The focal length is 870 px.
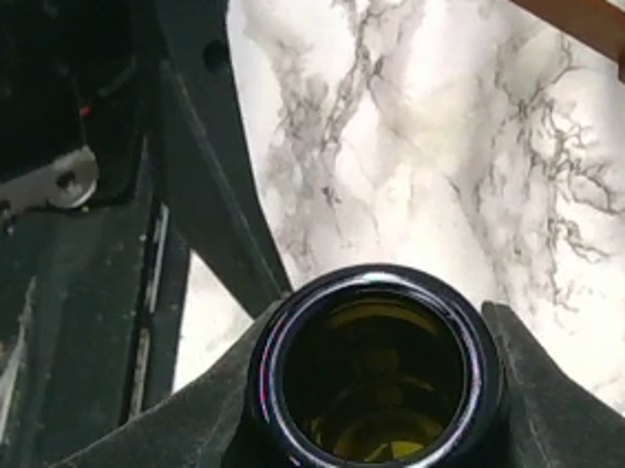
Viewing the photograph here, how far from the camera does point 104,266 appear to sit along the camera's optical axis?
49.3 centimetres

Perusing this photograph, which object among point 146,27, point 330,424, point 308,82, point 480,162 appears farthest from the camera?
point 308,82

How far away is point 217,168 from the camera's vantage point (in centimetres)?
22.8

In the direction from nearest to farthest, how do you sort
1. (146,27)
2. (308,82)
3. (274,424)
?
(274,424) → (146,27) → (308,82)

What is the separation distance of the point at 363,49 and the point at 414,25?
0.111 feet

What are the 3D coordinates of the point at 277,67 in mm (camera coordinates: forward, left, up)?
(529, 20, 101)

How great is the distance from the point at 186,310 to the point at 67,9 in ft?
0.858

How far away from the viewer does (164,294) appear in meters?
0.475

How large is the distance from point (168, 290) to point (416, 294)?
357 millimetres

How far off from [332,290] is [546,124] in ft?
1.136

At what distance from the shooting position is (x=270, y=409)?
11.3 centimetres

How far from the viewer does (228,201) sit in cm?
22.8

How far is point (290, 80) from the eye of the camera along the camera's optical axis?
0.521m

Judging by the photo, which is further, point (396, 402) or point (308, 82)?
point (308, 82)

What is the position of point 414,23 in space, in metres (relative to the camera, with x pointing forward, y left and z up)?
(0.514, -0.061, 0.127)

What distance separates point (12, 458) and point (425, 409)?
35.2cm

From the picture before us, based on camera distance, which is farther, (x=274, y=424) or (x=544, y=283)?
(x=544, y=283)

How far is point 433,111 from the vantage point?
47.7 cm

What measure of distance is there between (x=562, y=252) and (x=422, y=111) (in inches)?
4.67

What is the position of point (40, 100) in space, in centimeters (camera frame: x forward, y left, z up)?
(23.4, 6.9, 3.5)

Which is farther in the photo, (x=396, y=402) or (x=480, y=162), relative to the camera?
(x=480, y=162)

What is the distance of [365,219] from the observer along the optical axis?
45.7cm

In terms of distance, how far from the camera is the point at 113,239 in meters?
0.502
